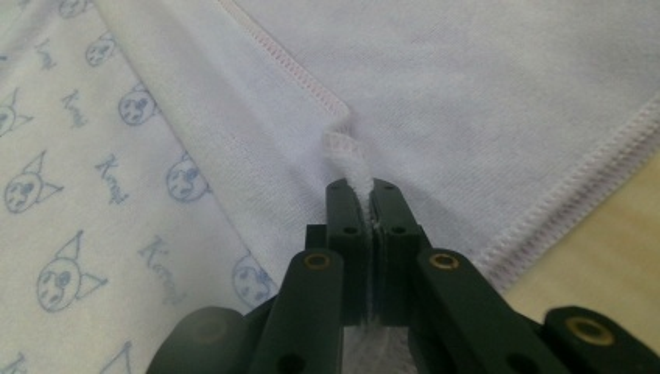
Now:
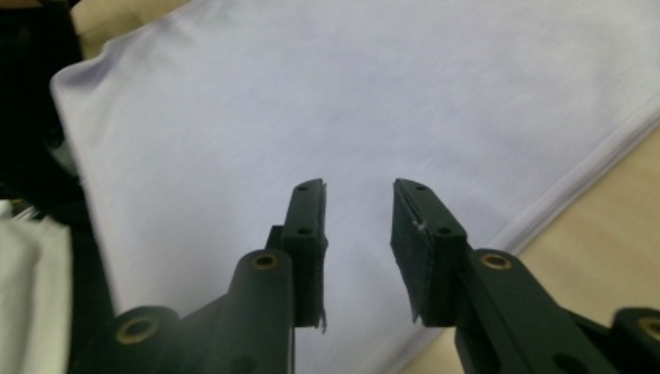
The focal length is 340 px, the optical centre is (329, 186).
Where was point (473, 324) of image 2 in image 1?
on the gripper
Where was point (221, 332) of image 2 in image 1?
on the gripper
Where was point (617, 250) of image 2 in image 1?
[569, 280]
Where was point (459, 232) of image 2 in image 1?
on the gripper
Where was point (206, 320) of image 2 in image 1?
on the gripper
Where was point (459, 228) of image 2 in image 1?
on the gripper
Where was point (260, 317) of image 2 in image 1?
on the gripper
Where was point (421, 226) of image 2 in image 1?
on the gripper
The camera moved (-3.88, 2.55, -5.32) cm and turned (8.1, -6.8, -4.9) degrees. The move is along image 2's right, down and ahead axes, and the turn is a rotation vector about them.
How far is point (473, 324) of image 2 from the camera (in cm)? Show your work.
Match in image 1: it moves with the camera, so can't triangulate
Depth by eye: about 6.7 cm
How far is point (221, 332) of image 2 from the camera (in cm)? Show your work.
Match in image 1: it moves with the camera, so can't triangulate
Depth by eye: about 5.3 cm
